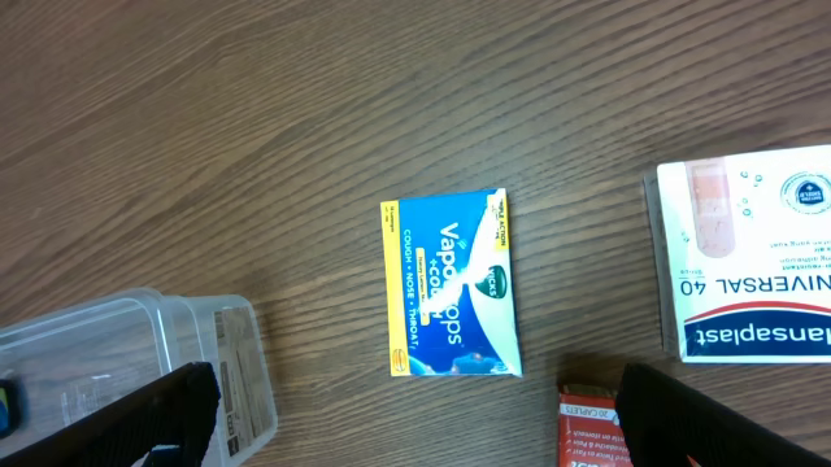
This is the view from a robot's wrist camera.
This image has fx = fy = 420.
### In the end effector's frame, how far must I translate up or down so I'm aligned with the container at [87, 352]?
0.179 metres down

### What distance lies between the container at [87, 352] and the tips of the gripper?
0.403 metres

